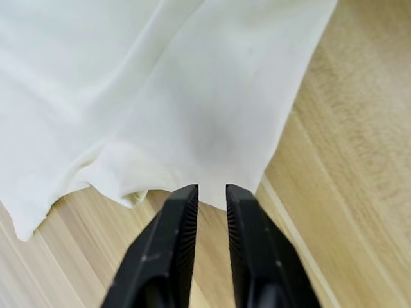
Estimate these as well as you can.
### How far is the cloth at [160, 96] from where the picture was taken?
~12.0 cm.

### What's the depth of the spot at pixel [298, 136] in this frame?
~9.6 cm.

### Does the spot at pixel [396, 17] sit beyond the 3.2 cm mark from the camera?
Yes.

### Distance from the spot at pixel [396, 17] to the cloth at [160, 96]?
~11.3 cm.

